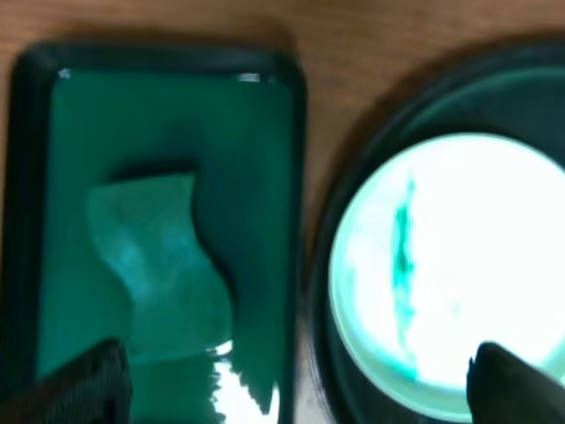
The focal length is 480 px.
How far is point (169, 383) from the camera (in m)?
0.331
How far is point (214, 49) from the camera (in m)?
0.321
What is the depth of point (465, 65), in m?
0.332
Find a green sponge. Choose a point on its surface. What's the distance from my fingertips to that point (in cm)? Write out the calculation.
Where the fingertips would meet: at (293, 363), depth ≈ 9.5 cm
Green sponge: at (143, 233), depth ≈ 30.8 cm
Ahead = object depth - fingertip depth = 30.8 - 9.5 = 21.3 cm
Right of the fingertips ≈ -9.9 cm
Down from the fingertips ≈ -0.9 cm
Distance = √(ahead² + right² + down²) = √(21.3² + (-9.9)² + (-0.9)²) = 23.5 cm
